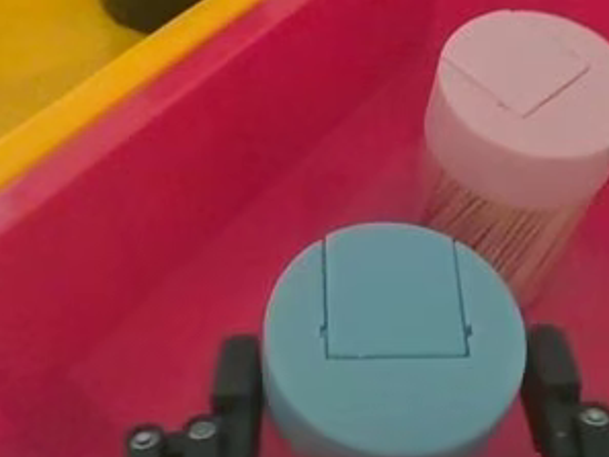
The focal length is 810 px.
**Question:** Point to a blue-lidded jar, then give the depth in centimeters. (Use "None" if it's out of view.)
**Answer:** (392, 355), 15.3 cm

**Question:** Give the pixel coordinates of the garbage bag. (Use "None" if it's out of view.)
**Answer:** None

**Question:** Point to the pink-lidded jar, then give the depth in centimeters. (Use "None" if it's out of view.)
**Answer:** (532, 117), 17.9 cm

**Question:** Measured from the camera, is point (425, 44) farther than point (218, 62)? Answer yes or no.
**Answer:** Yes

